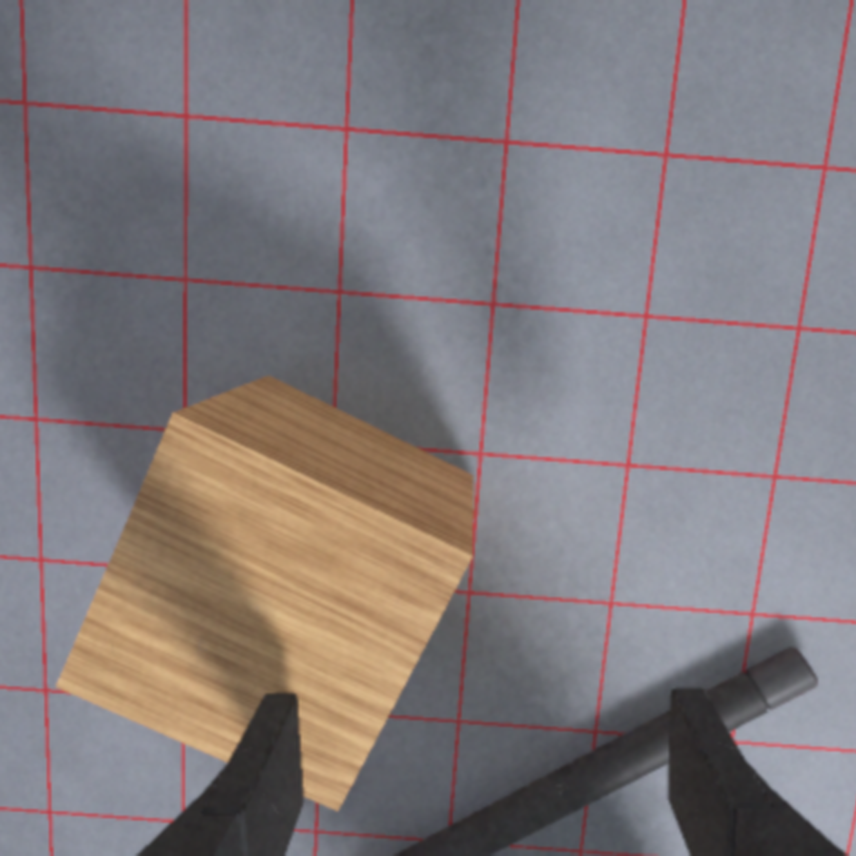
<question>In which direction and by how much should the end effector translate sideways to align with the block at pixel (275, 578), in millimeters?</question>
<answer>35 millimeters left, roughly.</answer>
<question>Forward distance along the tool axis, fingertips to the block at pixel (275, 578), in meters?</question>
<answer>0.005 meters ahead.</answer>
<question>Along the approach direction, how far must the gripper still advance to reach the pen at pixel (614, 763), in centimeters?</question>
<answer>Roughly 5.0 centimeters ahead of the tips.</answer>
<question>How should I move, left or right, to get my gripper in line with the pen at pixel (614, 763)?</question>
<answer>right</answer>
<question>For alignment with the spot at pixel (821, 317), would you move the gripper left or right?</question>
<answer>Going by the photo, right.</answer>
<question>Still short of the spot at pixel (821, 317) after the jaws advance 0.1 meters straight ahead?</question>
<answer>No</answer>
